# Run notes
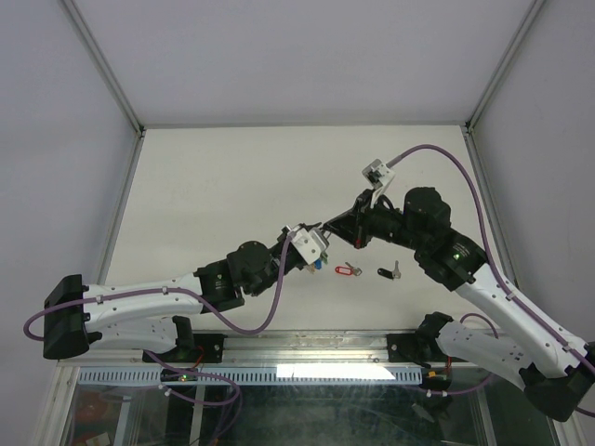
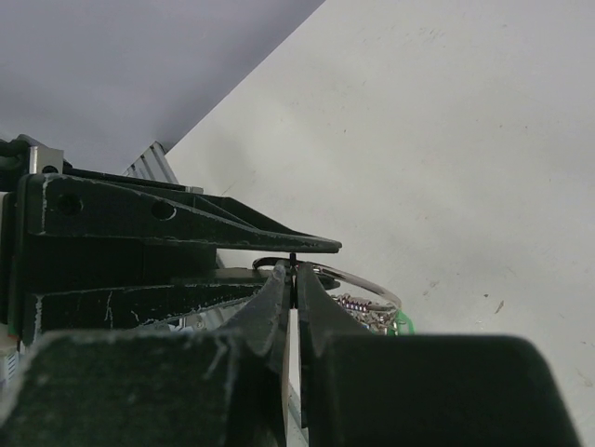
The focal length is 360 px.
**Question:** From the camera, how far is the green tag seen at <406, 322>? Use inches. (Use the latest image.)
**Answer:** 15

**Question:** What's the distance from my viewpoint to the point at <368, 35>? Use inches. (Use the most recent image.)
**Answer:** 24

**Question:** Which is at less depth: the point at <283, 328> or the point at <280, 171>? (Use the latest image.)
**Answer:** point at <283, 328>

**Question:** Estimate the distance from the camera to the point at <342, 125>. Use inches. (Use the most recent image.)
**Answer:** 22

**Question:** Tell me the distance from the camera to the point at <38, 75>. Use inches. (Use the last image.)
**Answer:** 24

